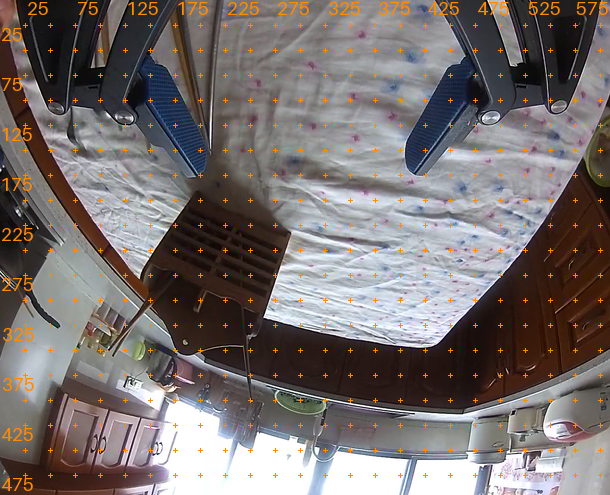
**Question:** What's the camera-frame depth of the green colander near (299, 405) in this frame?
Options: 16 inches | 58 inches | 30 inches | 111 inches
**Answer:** 58 inches

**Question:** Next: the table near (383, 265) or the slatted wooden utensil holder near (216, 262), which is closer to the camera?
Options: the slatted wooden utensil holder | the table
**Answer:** the slatted wooden utensil holder

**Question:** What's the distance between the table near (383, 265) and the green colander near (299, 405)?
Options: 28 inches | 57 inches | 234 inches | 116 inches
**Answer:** 57 inches

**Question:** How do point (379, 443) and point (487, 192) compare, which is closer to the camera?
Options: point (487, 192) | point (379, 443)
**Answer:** point (487, 192)

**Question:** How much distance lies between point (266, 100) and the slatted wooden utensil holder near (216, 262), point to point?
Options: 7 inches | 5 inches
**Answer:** 7 inches

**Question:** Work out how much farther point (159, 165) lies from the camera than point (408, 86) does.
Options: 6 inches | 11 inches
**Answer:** 6 inches

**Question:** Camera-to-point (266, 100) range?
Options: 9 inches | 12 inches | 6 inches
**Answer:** 9 inches

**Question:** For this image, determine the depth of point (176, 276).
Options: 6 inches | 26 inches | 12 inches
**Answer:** 12 inches

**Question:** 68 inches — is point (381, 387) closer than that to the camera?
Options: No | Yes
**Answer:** Yes

